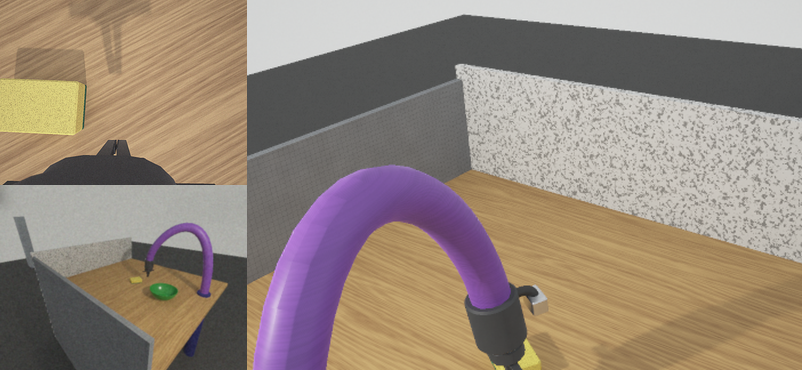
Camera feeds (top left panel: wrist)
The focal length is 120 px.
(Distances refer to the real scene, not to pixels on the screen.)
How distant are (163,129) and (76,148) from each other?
124 mm

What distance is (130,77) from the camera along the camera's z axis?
0.586 feet

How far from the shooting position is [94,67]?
0.593 ft

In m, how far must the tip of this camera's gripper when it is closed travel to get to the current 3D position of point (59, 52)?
0.152

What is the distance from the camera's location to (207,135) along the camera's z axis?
17.1 cm

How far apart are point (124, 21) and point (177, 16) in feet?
0.261

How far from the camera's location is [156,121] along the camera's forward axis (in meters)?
0.173

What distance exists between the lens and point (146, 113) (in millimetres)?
174

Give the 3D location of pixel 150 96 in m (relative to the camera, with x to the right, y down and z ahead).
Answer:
(0.039, 0.006, 0.176)

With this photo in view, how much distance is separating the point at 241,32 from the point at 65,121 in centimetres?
27.0

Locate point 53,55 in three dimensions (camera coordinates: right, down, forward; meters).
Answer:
(-0.104, -0.054, 0.183)

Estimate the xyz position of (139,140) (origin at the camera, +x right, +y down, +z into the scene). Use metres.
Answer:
(0.023, 0.067, 0.172)

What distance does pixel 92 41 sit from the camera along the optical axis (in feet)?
0.604

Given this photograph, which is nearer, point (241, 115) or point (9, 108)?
point (9, 108)

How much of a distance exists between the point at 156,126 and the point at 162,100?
0.036 meters

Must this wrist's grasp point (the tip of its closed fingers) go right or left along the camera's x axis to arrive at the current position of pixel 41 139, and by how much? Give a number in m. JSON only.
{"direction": "left", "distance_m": 0.109}

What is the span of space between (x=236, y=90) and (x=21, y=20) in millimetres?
331

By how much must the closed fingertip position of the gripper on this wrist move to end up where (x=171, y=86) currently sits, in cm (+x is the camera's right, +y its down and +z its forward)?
(7.5, -5.8, 5.5)

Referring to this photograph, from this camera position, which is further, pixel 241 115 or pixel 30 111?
pixel 241 115

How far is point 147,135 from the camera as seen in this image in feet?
0.565

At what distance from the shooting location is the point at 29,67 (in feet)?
0.599

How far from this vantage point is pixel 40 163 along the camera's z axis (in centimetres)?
17.2

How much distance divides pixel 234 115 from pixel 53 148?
0.255m
